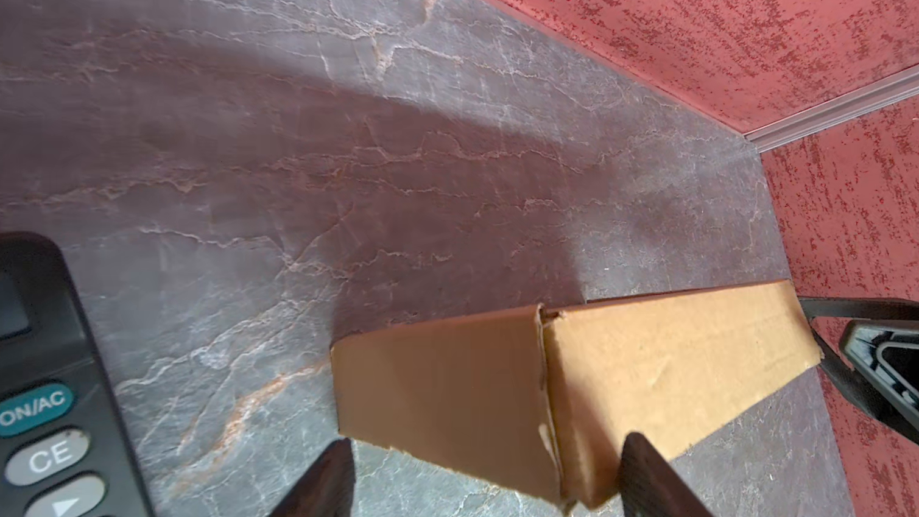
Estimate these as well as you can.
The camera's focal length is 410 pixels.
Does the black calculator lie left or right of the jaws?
Left, judging by the image.
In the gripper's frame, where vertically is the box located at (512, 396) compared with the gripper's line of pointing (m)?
0.004 m up in the wrist view.
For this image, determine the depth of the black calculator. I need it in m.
Depth: 0.115 m.
